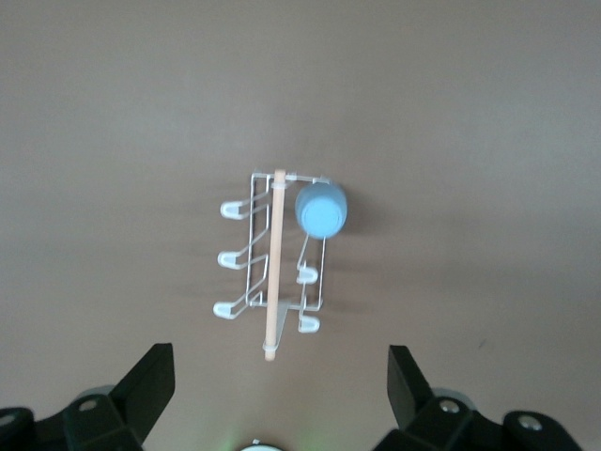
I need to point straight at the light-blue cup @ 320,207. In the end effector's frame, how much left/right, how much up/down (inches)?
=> Move the gripper 1.2 inches right and 2.5 inches up.
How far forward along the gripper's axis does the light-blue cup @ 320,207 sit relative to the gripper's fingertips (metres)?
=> 0.301 metres.
